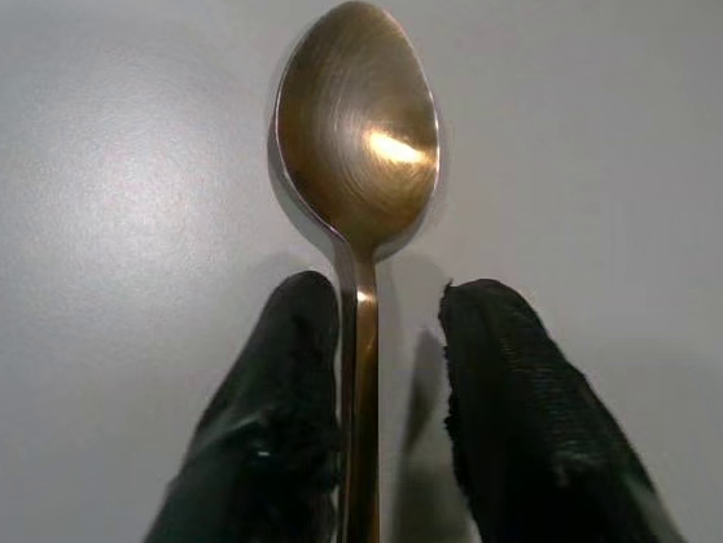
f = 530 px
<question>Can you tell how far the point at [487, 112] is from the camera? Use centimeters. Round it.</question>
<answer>14 cm</answer>
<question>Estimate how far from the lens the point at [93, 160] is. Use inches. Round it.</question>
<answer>4 in</answer>
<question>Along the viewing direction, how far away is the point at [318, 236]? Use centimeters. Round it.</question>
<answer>11 cm</answer>
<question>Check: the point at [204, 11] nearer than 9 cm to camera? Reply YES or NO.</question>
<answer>NO</answer>
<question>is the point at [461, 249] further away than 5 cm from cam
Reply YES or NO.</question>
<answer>YES</answer>
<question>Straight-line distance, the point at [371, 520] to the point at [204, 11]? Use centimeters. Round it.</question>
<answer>11 cm</answer>
